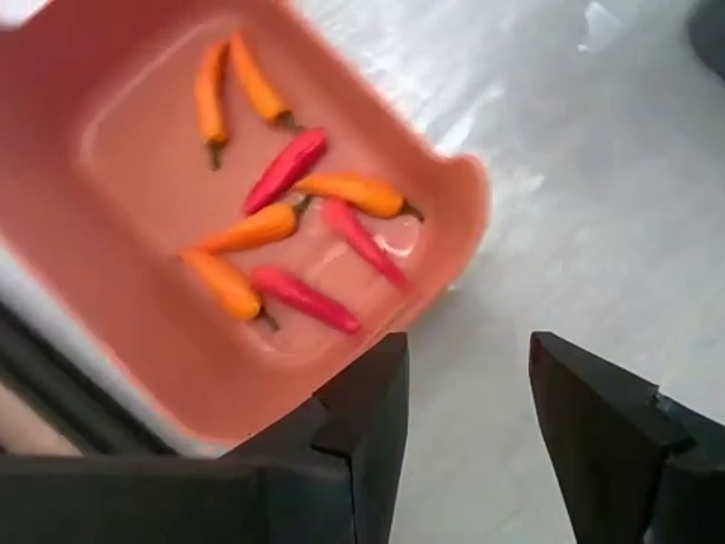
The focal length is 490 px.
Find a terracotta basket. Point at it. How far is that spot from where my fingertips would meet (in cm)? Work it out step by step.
Where the fingertips would meet: at (469, 363), depth ≈ 11.0 cm
Terracotta basket: at (73, 157), depth ≈ 24.5 cm
Forward = object depth - fingertip depth = 24.5 - 11.0 = 13.5 cm
Right of the fingertips ≈ -18.8 cm
Down from the fingertips ≈ -8.0 cm
Straight-line distance = sqrt(forward^2 + right^2 + down^2) = sqrt(13.5^2 + (-18.8)^2 + (-8.0)^2) = 24.5 cm
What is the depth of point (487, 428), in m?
0.25
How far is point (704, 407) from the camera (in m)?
0.26
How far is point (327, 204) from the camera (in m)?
0.25
